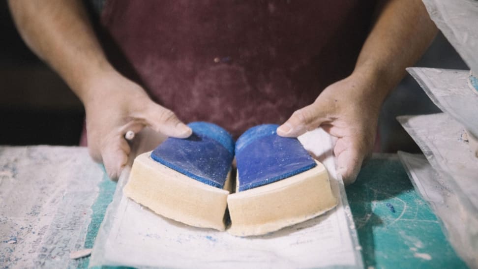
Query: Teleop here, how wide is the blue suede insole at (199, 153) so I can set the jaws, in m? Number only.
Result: 0.076
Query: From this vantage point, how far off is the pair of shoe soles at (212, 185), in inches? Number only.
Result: 20.3
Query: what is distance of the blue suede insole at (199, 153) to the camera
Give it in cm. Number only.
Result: 54.4
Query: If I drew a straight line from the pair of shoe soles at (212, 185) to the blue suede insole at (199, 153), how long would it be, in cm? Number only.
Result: 4.2
